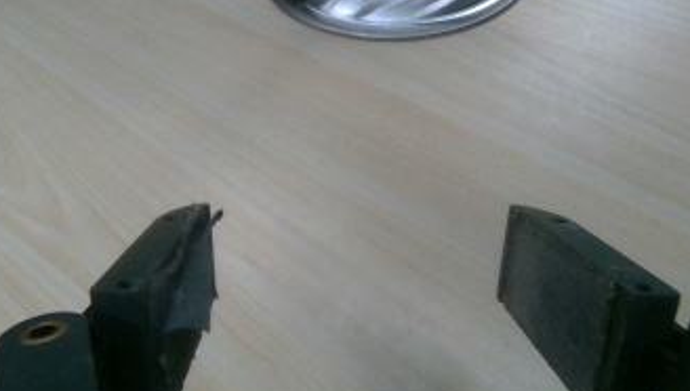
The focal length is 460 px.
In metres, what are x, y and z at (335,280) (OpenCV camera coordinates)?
(-0.003, 0.029, 0.155)

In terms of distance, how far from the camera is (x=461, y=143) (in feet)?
0.605

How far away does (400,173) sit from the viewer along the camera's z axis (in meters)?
0.178

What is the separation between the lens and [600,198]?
168mm

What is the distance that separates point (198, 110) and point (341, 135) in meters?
0.066

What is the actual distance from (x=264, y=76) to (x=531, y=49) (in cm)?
12.2

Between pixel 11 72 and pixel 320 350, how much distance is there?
8.41 inches

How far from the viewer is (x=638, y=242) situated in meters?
0.158

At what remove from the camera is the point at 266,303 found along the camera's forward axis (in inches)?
5.93

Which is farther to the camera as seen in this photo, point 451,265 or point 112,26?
point 112,26

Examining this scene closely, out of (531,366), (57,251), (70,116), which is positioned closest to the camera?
(531,366)

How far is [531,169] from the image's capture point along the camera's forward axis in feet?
0.580

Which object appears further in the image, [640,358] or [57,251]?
[57,251]

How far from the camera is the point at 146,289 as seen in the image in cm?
6.3

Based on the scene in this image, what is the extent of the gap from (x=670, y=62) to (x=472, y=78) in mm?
83

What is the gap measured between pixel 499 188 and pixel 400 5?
0.113 metres

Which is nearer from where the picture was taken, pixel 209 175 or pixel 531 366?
pixel 531 366

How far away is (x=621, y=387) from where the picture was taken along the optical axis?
0.072 meters

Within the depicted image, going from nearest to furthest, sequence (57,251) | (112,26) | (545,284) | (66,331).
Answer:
(66,331) → (545,284) → (57,251) → (112,26)

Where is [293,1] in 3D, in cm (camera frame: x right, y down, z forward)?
(-2.7, -10.2, 23.8)

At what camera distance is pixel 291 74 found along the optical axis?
21.1 cm

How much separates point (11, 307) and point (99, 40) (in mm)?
146

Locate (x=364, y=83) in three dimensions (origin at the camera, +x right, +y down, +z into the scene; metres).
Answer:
(0.009, -0.050, 0.206)
